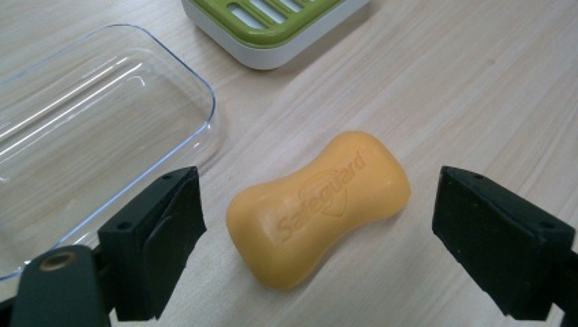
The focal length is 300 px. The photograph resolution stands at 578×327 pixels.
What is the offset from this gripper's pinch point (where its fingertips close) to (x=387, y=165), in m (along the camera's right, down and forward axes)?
(0.040, -0.007, 0.034)

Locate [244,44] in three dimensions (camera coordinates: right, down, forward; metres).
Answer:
(-0.026, -0.070, 0.174)

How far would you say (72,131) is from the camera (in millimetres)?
175

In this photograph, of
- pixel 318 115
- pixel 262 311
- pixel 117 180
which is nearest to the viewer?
pixel 262 311

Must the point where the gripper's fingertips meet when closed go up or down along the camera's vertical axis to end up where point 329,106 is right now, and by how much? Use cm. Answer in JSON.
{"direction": "up", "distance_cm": 4.4}

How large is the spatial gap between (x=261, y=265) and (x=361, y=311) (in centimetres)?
6.0

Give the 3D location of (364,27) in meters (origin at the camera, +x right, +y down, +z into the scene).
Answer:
(0.056, -0.102, 0.220)

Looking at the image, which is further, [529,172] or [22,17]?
[22,17]

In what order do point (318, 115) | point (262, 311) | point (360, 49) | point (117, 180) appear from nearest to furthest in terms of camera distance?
point (262, 311), point (117, 180), point (318, 115), point (360, 49)

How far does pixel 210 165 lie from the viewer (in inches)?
6.78

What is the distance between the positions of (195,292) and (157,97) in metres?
0.120

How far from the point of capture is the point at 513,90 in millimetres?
205

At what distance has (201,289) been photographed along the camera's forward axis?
0.483ft

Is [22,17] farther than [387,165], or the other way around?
[22,17]

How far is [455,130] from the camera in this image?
189 mm

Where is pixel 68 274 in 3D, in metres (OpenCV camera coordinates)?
(-0.043, 0.021, 0.057)

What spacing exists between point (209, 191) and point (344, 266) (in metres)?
0.084

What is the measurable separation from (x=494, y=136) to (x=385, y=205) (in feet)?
0.340

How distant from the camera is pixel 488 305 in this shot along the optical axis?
0.150m

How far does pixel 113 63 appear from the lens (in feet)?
0.641

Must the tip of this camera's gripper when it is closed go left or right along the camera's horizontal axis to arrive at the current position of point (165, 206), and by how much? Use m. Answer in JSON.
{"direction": "left", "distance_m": 0.041}

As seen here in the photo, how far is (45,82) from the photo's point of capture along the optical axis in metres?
0.186

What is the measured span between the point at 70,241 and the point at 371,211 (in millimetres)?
153

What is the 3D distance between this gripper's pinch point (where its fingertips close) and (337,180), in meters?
0.030

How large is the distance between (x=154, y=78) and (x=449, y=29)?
218 mm

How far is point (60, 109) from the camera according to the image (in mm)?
180

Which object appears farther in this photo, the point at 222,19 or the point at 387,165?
the point at 222,19
